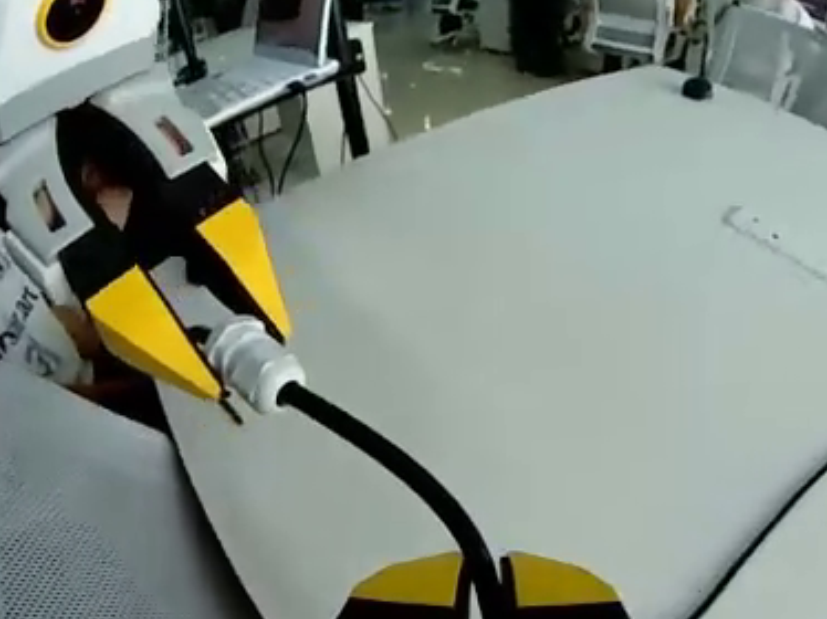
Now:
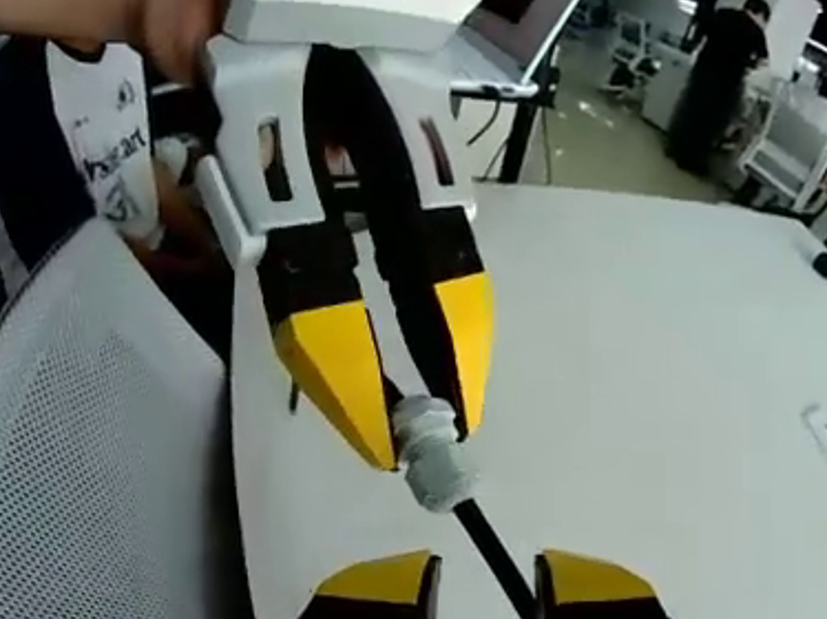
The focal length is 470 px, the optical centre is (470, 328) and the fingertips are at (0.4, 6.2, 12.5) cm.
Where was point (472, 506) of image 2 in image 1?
[301, 390]
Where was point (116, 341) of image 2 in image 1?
[59, 453]
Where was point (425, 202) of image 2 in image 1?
[171, 174]
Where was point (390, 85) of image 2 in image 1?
[122, 110]
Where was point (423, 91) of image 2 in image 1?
[150, 100]
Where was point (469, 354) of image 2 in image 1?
[254, 271]
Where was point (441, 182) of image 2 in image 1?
[181, 154]
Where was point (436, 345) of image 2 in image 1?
[220, 275]
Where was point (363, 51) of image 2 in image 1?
[93, 99]
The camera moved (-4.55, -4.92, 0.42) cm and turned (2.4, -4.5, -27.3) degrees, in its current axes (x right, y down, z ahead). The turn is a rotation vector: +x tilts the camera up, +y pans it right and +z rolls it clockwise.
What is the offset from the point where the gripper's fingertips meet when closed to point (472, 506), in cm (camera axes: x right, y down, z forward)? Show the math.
Same point in image 1: (301, 390)
Lens distortion: small
Corrected for the turn = (301, 390) rotated by (-2.4, 4.5, 27.3) degrees = (326, 333)
Shift in y = 333 - 506 = -173 px
Pixels from centre = 333 - 328 = 5 px
Depth = (focal length * move down - pixels from centre * move ahead) / shift = (470 * (-4.92) - 5 * 0.42) / (-173) = (-2312.4 - 2.1) / (-173) = -2314.5 / (-173) = 13.4 cm
Right of the camera ≈ 0.1 cm
Down from the camera ≈ 5.4 cm
From the fingertips = (right, down, depth) - fingertips = (0.1, 5.4, 13.4) - (0.4, 6.2, 12.5) = (-0.3, -0.8, 0.9) cm
Would the fingertips close on that exact spot? maybe
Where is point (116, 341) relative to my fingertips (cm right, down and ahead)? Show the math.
Same point in image 1: (59, 453)
Lens distortion: too large to triangulate
Depth ≈ 23.3 cm
Right of the camera ≈ -22.2 cm
Down from the camera ≈ 0.8 cm
From the fingertips = (right, down, depth) - fingertips = (-22.2, 0.8, 23.3) - (0.4, 6.2, 12.5) = (-22.6, -5.4, 10.8) cm
Would the fingertips close on that exact spot? no
